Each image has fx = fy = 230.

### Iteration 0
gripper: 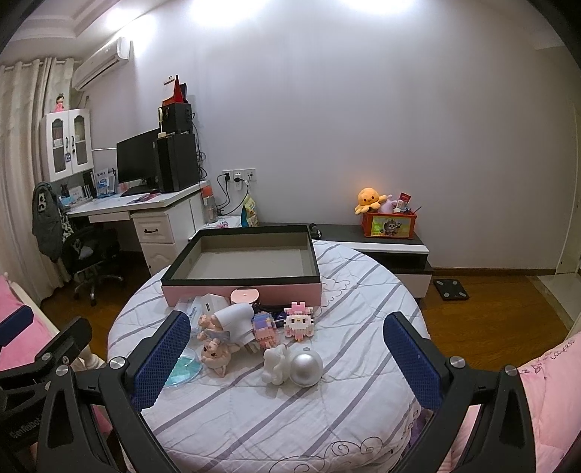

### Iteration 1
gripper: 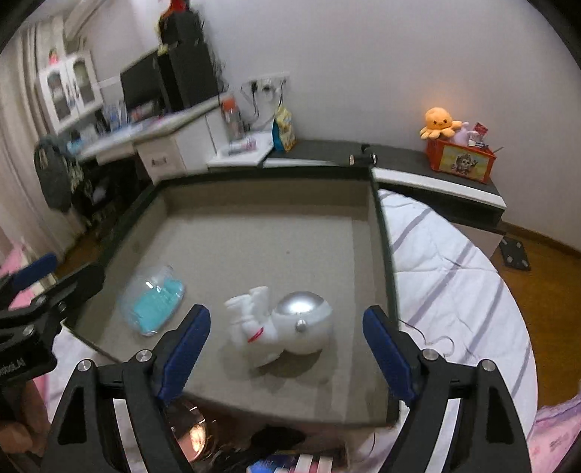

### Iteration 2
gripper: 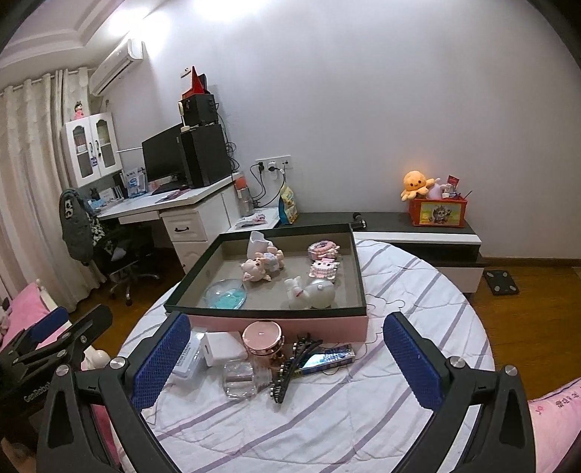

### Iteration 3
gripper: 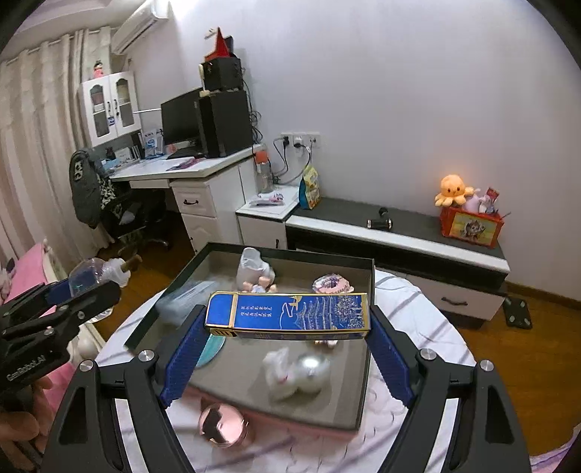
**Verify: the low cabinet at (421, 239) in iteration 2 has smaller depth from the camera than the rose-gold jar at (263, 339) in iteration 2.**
no

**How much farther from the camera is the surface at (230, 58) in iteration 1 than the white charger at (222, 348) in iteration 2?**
74.3 centimeters

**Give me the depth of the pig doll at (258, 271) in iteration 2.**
39.1 centimeters

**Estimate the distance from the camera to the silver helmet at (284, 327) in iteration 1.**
13.1 centimeters

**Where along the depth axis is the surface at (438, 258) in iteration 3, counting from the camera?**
87.2 centimeters

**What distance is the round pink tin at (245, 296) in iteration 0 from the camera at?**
33.7 centimeters

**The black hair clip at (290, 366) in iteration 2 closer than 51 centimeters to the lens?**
yes

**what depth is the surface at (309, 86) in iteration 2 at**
116.7 centimeters

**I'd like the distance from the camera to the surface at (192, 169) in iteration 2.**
126.8 centimeters

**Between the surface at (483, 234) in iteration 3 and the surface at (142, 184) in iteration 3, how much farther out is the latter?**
44.6 centimeters

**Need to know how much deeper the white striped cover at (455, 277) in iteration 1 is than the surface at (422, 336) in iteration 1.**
3.1 centimeters

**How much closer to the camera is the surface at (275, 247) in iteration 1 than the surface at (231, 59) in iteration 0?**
99.7 centimeters

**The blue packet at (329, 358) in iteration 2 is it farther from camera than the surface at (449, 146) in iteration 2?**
no

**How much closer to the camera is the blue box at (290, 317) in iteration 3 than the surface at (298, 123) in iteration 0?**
127.6 centimeters

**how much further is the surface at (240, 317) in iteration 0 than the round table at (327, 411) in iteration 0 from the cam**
7.3 centimeters

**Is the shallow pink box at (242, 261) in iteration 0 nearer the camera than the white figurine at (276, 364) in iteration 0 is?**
no

